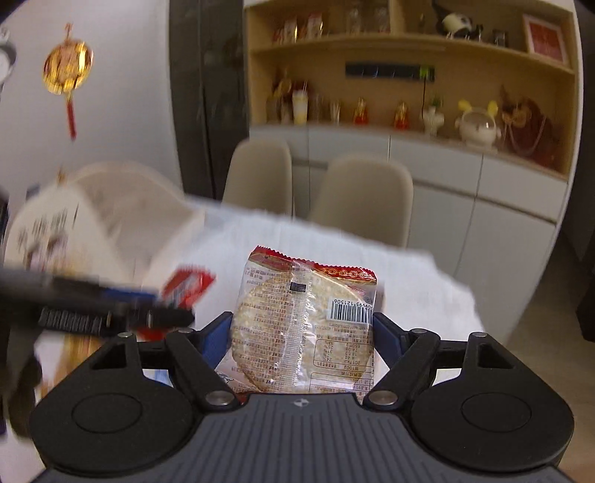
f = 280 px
Could you estimate how far the surface at (394, 40) is from the camera?
A. 93.8 cm B. 182.2 cm C. 48.3 cm D. 353.8 cm
A.

What depth does the camera see the surface at (119, 128) at?
A. 69.8 cm B. 15.1 cm C. 32.4 cm D. 150.4 cm
D.

Give me the depth of the surface at (345, 399).
A. 9.5 cm B. 5.8 cm C. 15.6 cm
B.

The surface at (119, 128) is how far from the surface at (455, 42)?
A. 206.2 cm B. 426.7 cm C. 99.7 cm
A.

Which is nearest the camera out of the surface at (444, 262) and the surface at (400, 262)?
A. the surface at (444, 262) B. the surface at (400, 262)
B.

How far is the surface at (350, 241) from me, looking through this camera?
A. 40.4 cm B. 95.8 cm C. 62.2 cm
C.

